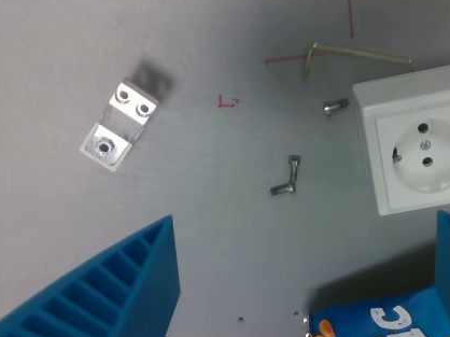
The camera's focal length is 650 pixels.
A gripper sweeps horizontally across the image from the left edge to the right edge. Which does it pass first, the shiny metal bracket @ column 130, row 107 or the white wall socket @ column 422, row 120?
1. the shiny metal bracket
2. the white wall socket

1.

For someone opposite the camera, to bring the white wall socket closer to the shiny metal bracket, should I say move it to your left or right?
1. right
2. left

1.

